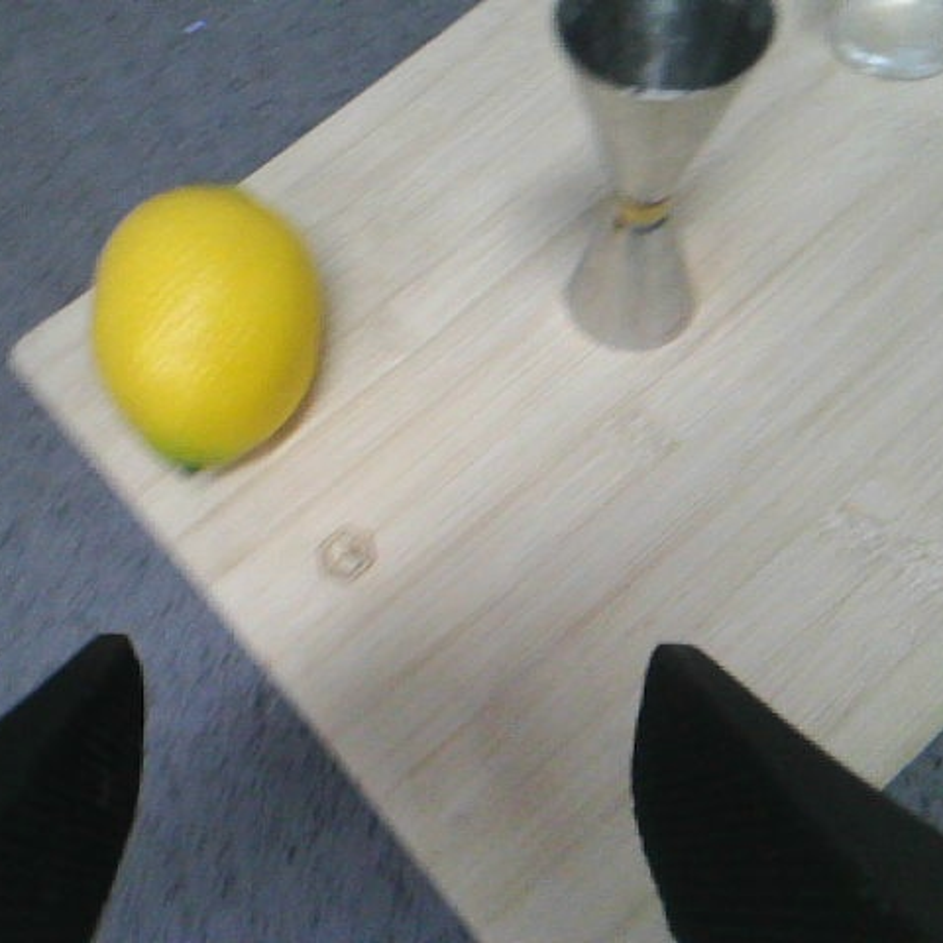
The separation between the fingertips and the lemon measures 17 cm.
